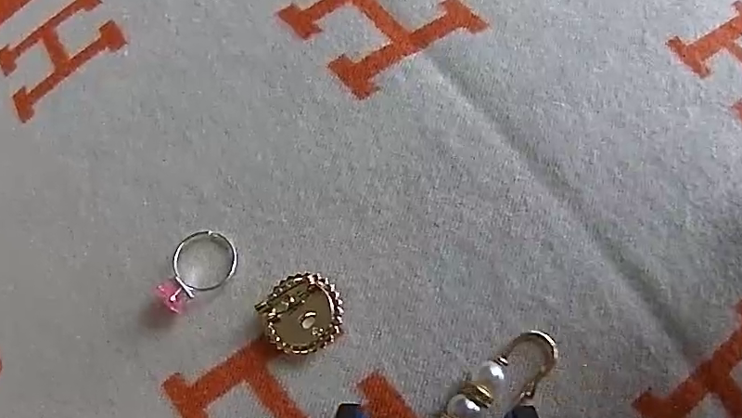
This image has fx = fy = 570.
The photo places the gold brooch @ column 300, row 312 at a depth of 130 mm.
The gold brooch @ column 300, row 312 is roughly 20 mm across.
